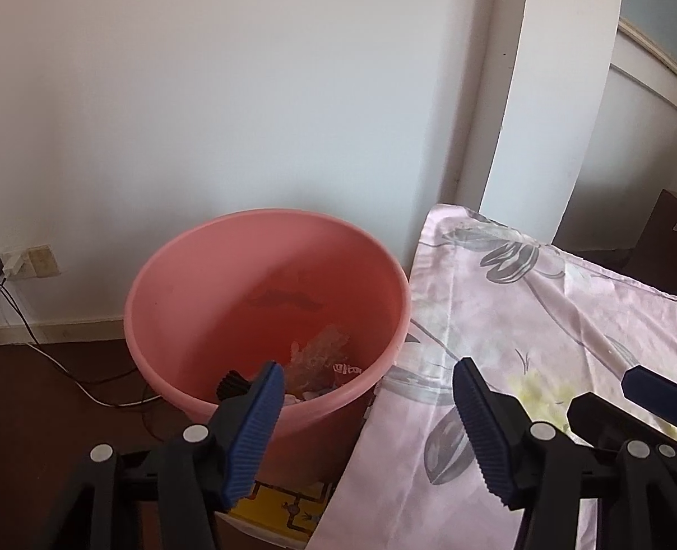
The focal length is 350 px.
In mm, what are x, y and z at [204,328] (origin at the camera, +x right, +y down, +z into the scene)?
(-144, 56, 346)

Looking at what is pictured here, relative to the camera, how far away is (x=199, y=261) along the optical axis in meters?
0.323

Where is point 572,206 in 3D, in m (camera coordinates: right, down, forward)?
(0.842, -0.253, 1.028)

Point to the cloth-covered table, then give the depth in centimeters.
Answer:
(542, 347), 26.1 centimeters

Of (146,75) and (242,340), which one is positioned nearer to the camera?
(242,340)

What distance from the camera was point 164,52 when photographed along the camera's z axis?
45.7 centimetres

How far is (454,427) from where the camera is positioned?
20.2 cm

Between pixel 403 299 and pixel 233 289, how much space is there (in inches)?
7.91

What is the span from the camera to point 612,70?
0.680m

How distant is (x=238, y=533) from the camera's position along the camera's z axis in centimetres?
50.7

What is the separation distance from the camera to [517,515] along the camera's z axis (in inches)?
5.96

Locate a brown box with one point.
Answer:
(676,241)

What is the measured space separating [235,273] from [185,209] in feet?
1.290

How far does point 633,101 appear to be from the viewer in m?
0.755

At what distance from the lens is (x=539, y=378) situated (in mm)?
235

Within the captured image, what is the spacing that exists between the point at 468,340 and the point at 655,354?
238 millimetres

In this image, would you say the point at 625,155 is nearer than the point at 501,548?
No

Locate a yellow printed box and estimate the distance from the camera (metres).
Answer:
[284,509], 0.319 metres

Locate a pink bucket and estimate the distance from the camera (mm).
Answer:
(267, 302), 396 mm

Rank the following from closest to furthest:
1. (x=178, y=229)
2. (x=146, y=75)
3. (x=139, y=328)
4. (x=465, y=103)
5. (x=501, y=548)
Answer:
(x=501, y=548), (x=139, y=328), (x=146, y=75), (x=465, y=103), (x=178, y=229)
